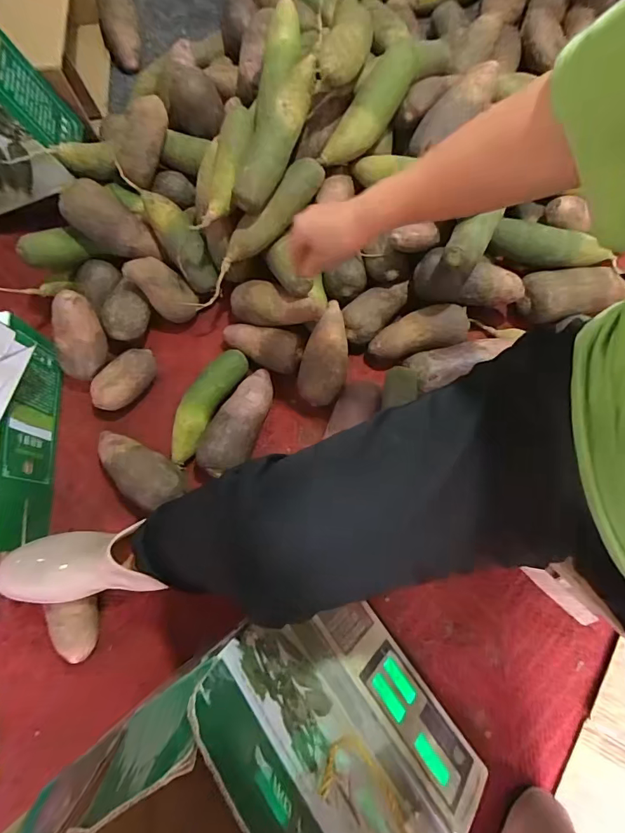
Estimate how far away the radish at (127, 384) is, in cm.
69.9
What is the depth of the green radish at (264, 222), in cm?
63.6
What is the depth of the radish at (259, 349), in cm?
69.9
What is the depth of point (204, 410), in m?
0.65
